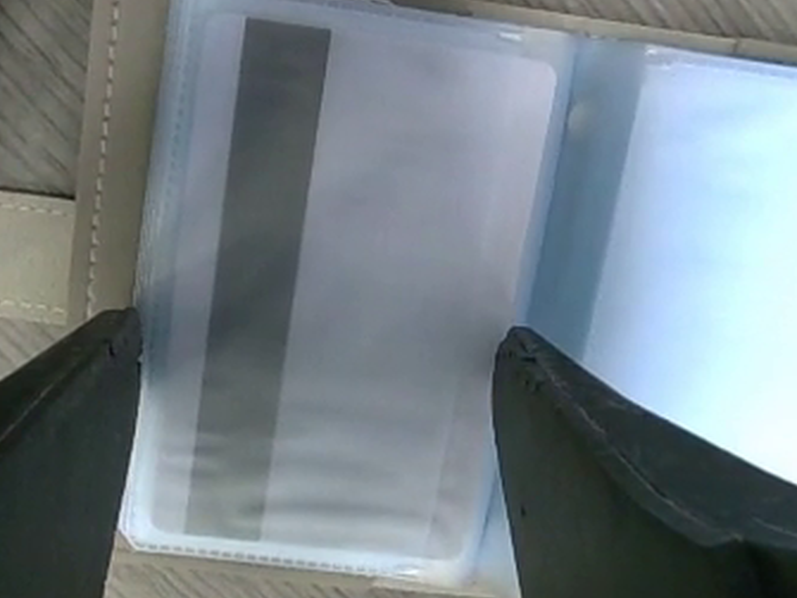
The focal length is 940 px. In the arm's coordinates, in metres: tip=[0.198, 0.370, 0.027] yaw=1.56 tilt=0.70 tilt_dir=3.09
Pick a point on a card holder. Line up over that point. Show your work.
Card holder: at (757, 241)
Spot straight below the gripper: (312, 339)
Error right in the image ≈ 0.071 m
Error up in the image ≈ 0.016 m
Image right, in the arm's axes = (cos(yaw), sin(yaw)) = (cos(1.56), sin(1.56)) = (0.011, 1.000)
Image up, in the arm's axes = (-sin(yaw), cos(yaw)) = (-1.000, 0.011)
Move = error right · image right + error up · image up = 0.071 · (0.011, 1.000) + 0.016 · (-1.000, 0.011) = (-0.015, 0.071) m
Goal = tip + move = (0.198, 0.370) + (-0.015, 0.071) = (0.183, 0.441) m
Distance to move = √((-0.015)² + 0.071²) = 0.073 m
Already lined up (within 0.02 m)? 0.073 ≥ 0.02, so no
